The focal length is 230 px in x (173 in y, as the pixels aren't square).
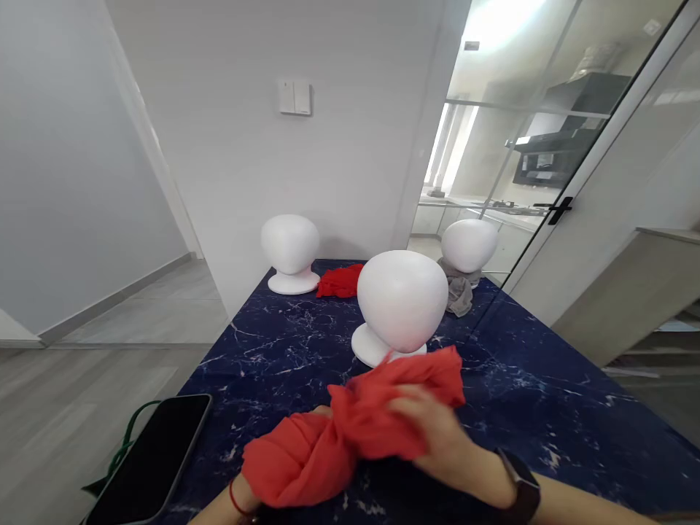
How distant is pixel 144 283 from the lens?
6.834ft

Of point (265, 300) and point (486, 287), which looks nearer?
point (265, 300)

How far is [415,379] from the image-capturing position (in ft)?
0.946

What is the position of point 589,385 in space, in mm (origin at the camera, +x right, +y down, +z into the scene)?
(467, 319, 421)

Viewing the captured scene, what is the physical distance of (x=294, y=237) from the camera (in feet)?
1.944

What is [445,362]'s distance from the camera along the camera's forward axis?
0.307 meters

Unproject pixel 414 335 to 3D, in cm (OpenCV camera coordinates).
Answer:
(10.1, 15.2, 35.0)

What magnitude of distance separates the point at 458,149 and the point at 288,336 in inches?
144.09

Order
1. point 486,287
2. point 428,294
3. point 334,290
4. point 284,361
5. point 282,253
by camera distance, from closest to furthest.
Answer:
1. point 428,294
2. point 284,361
3. point 282,253
4. point 334,290
5. point 486,287

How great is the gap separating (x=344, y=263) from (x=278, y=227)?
1.228 feet

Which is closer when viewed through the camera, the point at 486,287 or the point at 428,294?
the point at 428,294

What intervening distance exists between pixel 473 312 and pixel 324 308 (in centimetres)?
41.5

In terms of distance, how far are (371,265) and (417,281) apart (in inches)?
3.56

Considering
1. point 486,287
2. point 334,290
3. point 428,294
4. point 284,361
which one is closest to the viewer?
point 428,294

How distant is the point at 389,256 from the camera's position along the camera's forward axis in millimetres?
404

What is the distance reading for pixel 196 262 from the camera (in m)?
2.414

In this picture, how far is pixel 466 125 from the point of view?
284.8 centimetres

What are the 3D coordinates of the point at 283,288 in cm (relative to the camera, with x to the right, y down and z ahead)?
(-19.2, 10.3, 66.8)

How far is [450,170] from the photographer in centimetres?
302.9

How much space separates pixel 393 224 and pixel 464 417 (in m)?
0.698

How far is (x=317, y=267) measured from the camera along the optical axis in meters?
0.859

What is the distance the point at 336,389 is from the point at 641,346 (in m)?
1.513
